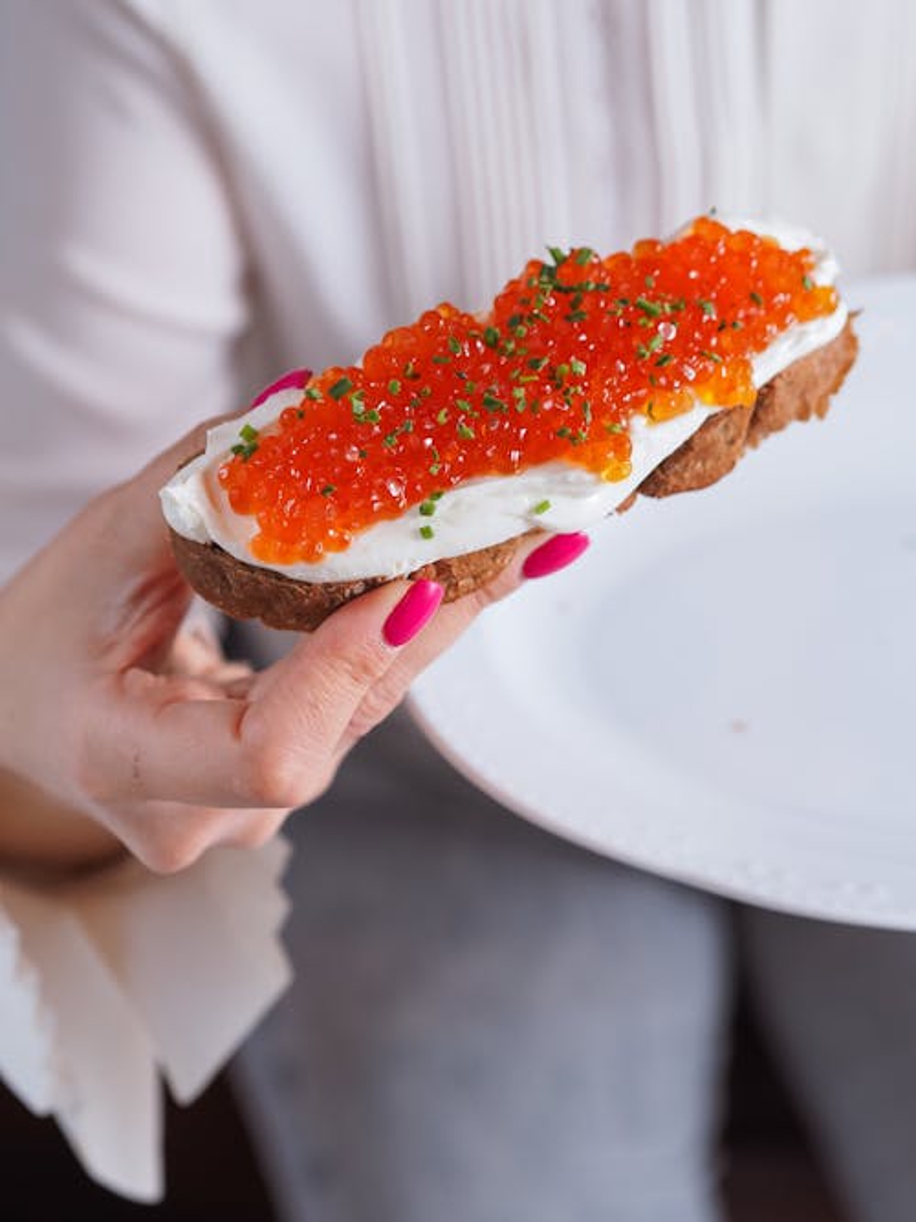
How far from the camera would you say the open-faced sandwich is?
About 15.4 in.

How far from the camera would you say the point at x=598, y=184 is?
About 21.4 in.

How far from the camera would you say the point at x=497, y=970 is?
About 21.4 in.

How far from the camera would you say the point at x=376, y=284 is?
About 22.0 in.

